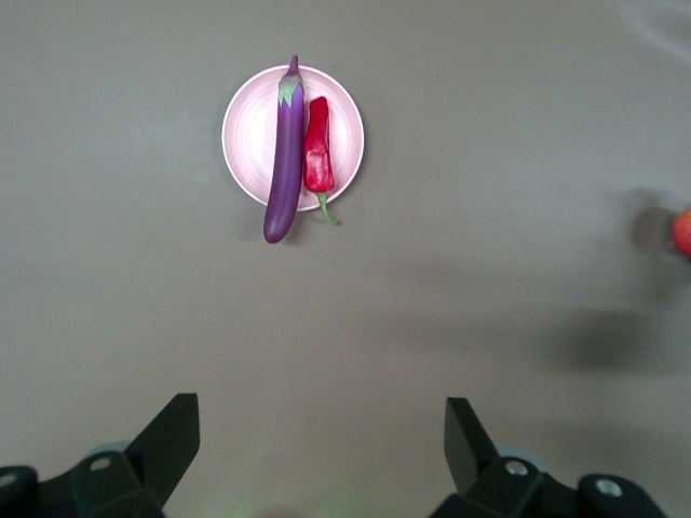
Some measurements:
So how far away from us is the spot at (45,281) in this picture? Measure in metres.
0.628 m

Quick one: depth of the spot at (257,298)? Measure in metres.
0.639 m

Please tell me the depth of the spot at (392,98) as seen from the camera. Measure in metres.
0.605 m

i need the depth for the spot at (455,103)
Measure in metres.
0.608 m

